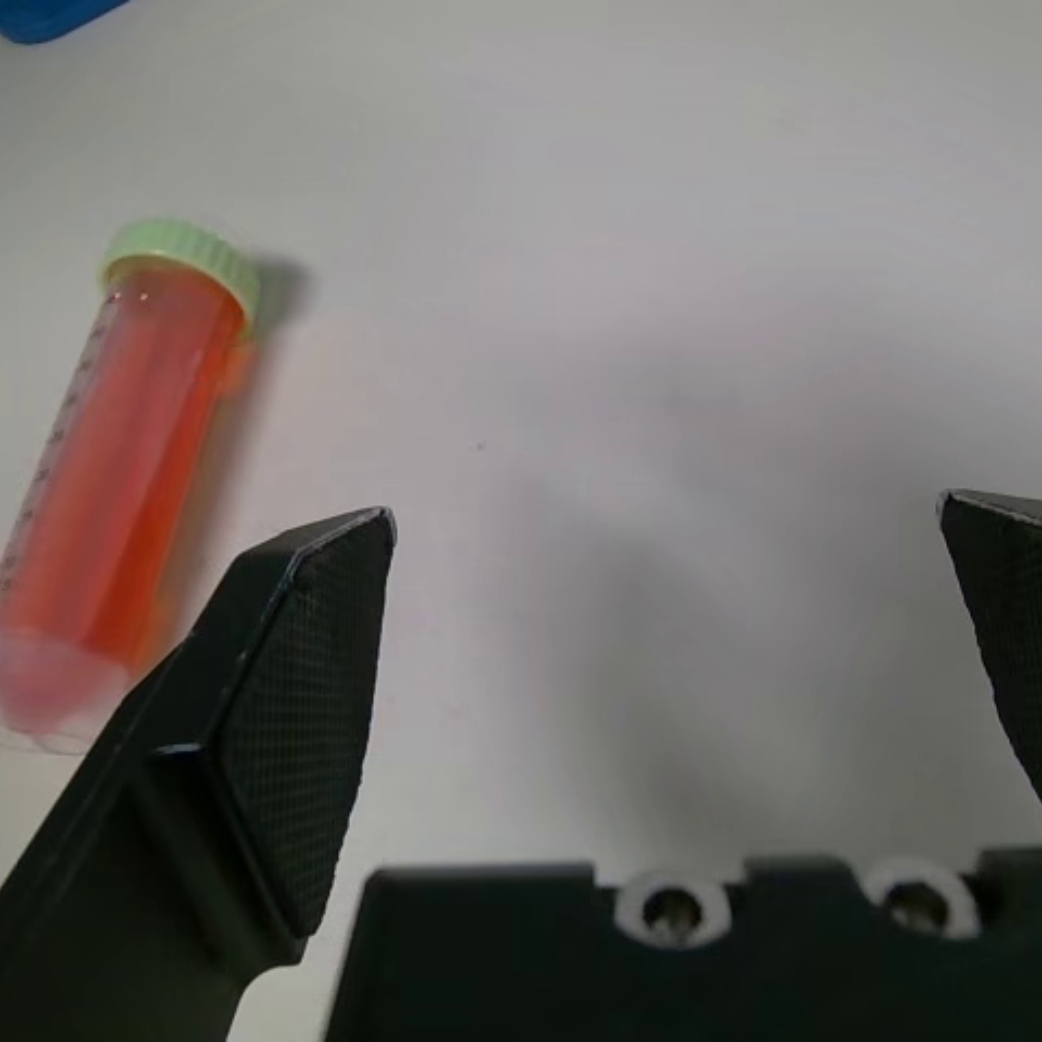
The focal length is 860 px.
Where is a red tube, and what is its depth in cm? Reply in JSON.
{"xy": [109, 498], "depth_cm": 16.6}
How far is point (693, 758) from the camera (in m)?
0.144
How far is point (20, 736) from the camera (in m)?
0.156
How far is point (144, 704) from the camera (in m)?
0.062
